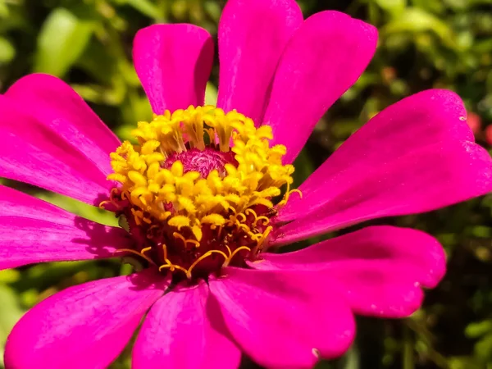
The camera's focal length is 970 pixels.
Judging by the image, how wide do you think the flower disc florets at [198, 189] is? Around 17 mm across.
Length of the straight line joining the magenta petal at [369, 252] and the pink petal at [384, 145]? Best guess: 15 mm.
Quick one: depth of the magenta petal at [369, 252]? That's 89 mm.
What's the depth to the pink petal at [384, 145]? The depth is 100 mm.
